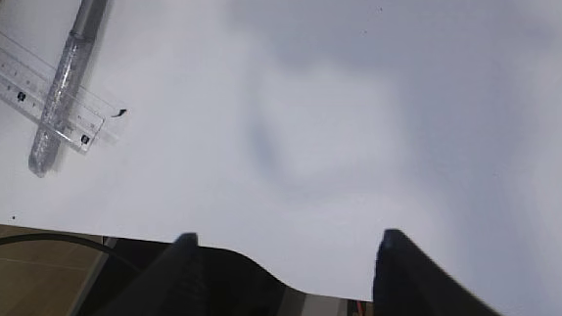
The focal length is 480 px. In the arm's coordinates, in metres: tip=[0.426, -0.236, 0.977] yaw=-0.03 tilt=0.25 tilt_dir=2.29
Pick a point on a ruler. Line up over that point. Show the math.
Ruler: at (2, 71)
Going straight down, the gripper lands at: (332, 113)
Error right in the picture ≈ -0.217 m
Error up in the picture ≈ 0.023 m
Picture right, in the arm's axes = (cos(yaw), sin(yaw)) = (cos(-0.03), sin(-0.03)) = (1.000, -0.030)
Picture up, in the arm's axes = (-sin(yaw), cos(yaw)) = (0.030, 1.000)
Move = error right × picture right + error up × picture up = -0.217 × (1.000, -0.030) + 0.023 × (0.030, 1.000) = (-0.216, 0.030) m
New position = tip + move = (0.426, -0.236) + (-0.216, 0.030) = (0.210, -0.206) m
Length of the move = √((-0.216)² + 0.030²) = 0.218 m
Lined up before moving (within 0.02 m)? 0.218 ≥ 0.02, so no
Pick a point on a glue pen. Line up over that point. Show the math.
Glue pen: at (78, 47)
Going straight down, the gripper lands at: (332, 113)
Error right in the picture ≈ -0.160 m
Error up in the picture ≈ 0.039 m
Picture right, in the arm's axes = (cos(yaw), sin(yaw)) = (cos(-0.03), sin(-0.03)) = (1.000, -0.030)
Picture up, in the arm's axes = (-sin(yaw), cos(yaw)) = (0.030, 1.000)
Move = error right × picture right + error up × picture up = -0.160 × (1.000, -0.030) + 0.039 × (0.030, 1.000) = (-0.159, 0.044) m
New position = tip + move = (0.426, -0.236) + (-0.159, 0.044) = (0.267, -0.192) m
Length of the move = √((-0.159)² + 0.044²) = 0.165 m
Lined up before moving (within 0.02 m)? 0.165 ≥ 0.02, so no
